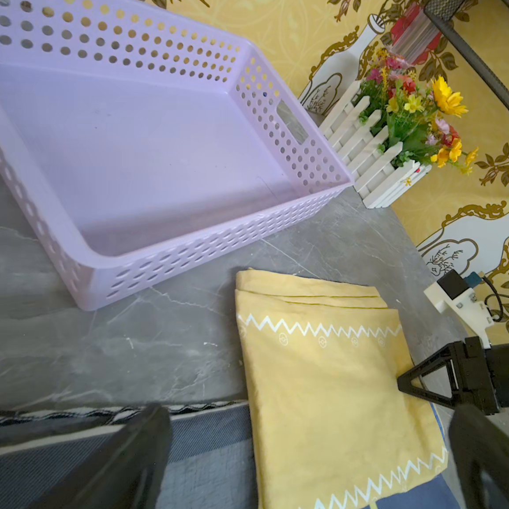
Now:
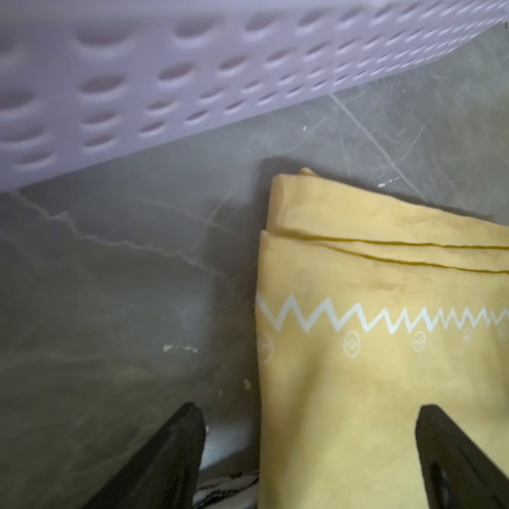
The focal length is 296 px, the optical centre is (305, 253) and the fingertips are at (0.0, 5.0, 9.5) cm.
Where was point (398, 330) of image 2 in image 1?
[307, 334]
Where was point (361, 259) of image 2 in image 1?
[281, 301]
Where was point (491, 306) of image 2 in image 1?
[368, 326]
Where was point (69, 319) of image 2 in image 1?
[170, 330]
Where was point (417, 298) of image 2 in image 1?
[314, 318]
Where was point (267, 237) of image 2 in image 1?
[237, 291]
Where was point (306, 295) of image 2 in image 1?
[257, 314]
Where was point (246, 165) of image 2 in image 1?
[228, 271]
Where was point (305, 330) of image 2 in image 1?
[258, 329]
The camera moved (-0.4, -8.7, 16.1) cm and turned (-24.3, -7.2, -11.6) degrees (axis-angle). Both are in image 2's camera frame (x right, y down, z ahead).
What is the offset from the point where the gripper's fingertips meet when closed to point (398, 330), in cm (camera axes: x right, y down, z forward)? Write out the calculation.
Same point in image 1: (307, 334)
Lens distortion: small
With the camera's turn undone = (307, 334) rotated by (24.3, 7.2, 11.6) degrees = (341, 210)
Parallax in y = 210 − 330 = -120 px
Pixels from centre = 210 − 253 = -43 px
Depth = (focal length × move down − pixels from centre × move ahead) ÷ parallax = (296 × (-8.7) − (-43) × 16.1) ÷ (-120) = (-2575.2 − (-692.3)) ÷ (-120) = -1882.9 ÷ (-120) = 15.7 cm
Right of the camera ≈ 5.0 cm
Down from the camera ≈ 3.8 cm
From the fingertips = (right, down, depth) − fingertips = (5.0, 3.8, 15.7) − (0.0, 5.0, 9.5) = (5.0, -1.2, 6.2) cm
Between the fingers? no
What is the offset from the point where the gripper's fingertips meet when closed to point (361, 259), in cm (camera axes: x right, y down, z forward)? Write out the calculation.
Same point in image 1: (281, 301)
Lens distortion: small
With the camera's turn undone = (281, 301) rotated by (24.3, 7.2, 11.6) degrees = (322, 172)
Parallax in y = 172 − 259 = -87 px
Pixels from centre = 172 − 253 = -81 px
Depth = (focal length × move down − pixels from centre × move ahead) ÷ parallax = (296 × (-8.7) − (-81) × 16.1) ÷ (-87) = (-2575.2 − (-1304.1)) ÷ (-87) = -1271.1 ÷ (-87) = 14.6 cm
Right of the camera = (x − centre x) × depth ÷ focal length = (361 − 305) × 14.6 ÷ 296 = 2.8 cm
Down from the camera = (y − centre y) × depth ÷ focal length = (259 − 253) × 14.6 ÷ 296 = 0.3 cm
From the fingertips = (right, down, depth) − fingertips = (2.8, 0.3, 14.6) − (0.0, 5.0, 9.5) = (2.8, -4.7, 5.1) cm
Between the fingers? no
